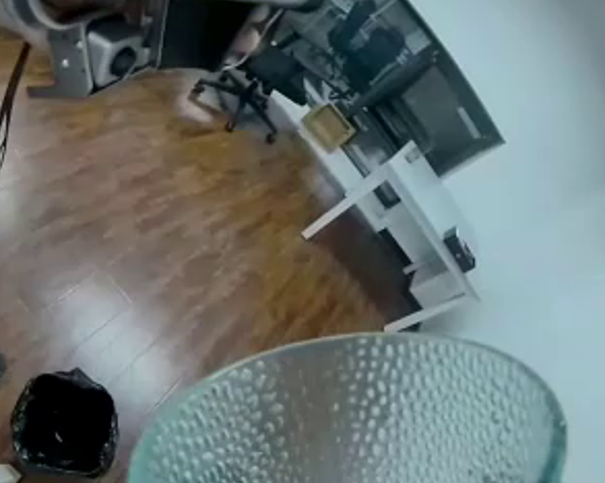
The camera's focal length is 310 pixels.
depth from camera for the point at [269, 147]
No need to be exact. -> 2.5 metres
What distance is the point at [333, 79] from the camera at? No need to be exact. -> 3.0 metres
The point at [397, 56] or the point at [170, 164]: which one is farther away from the camera? -> The point at [397, 56]
Give the depth of the point at [564, 296] relative to the camera. No need to be exact. -> 1.4 metres
In this picture, how far from the camera is the point at [205, 356]? No need to be exact. -> 1.3 metres
